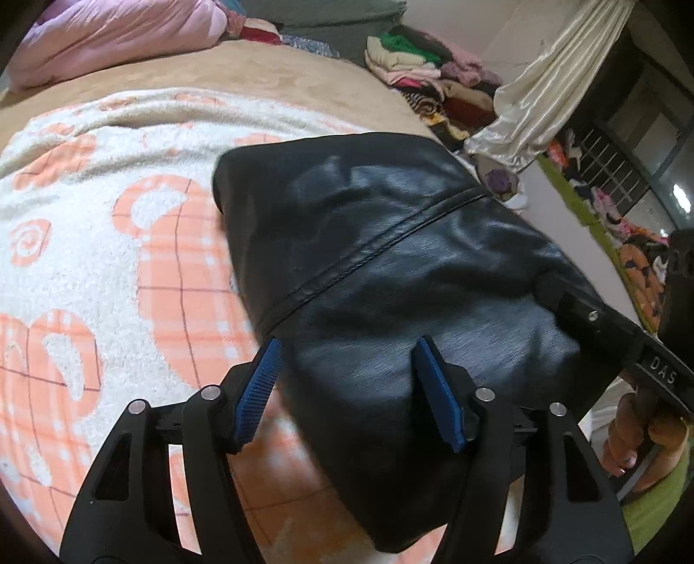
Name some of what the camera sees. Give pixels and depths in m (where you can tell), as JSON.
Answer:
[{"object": "pink duvet", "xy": [113, 34]}, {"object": "cream curtain", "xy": [554, 87]}, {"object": "black leather garment", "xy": [390, 260], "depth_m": 0.130}, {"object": "tan bed cover", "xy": [260, 73], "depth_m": 0.558}]

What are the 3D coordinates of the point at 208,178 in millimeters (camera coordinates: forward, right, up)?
(251, -151, 108)

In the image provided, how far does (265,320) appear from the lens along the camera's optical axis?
144 millimetres

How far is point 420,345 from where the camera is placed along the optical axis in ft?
0.359

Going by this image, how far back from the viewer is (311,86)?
0.622 m

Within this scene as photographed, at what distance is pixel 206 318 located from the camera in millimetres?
171

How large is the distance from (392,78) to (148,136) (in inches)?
55.88

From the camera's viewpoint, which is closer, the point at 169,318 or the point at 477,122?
the point at 169,318

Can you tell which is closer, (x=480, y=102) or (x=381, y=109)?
(x=381, y=109)

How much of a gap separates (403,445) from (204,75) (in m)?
0.743

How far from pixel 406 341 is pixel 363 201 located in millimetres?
79

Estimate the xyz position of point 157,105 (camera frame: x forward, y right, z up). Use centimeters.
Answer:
(24.7, -26.8, 24.2)

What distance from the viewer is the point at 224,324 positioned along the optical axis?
17.6cm

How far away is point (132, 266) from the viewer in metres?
0.160

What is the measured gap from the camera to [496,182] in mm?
1303

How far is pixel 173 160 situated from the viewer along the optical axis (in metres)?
0.235

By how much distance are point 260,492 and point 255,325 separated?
10.8cm

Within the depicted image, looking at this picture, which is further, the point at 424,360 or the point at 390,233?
the point at 390,233
